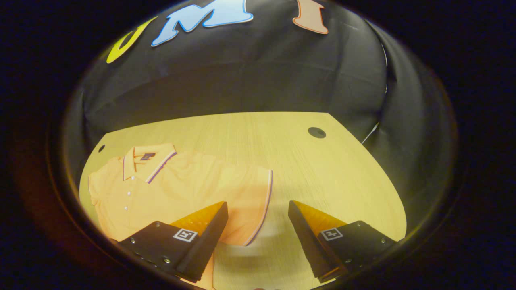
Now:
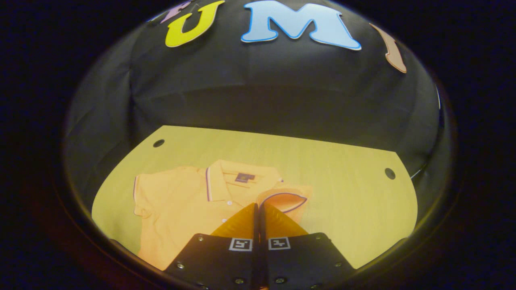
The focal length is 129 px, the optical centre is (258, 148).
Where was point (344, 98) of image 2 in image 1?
[239, 67]
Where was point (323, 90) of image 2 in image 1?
[216, 65]
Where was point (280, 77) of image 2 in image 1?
[178, 65]
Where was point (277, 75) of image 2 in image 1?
[176, 64]
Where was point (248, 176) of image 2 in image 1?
[150, 154]
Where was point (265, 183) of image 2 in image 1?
[159, 158]
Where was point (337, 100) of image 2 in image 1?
[232, 70]
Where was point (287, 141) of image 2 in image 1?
[191, 120]
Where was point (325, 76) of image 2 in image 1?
[217, 52]
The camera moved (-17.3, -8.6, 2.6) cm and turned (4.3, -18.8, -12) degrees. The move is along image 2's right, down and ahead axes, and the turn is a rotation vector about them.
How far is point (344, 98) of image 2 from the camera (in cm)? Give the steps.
Same point in image 1: (239, 67)
Lens distortion: too large to triangulate
Depth ≈ 34.0 cm
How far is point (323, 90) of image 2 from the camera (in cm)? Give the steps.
Same point in image 1: (216, 65)
Lens distortion: too large to triangulate
Depth ≈ 35.0 cm
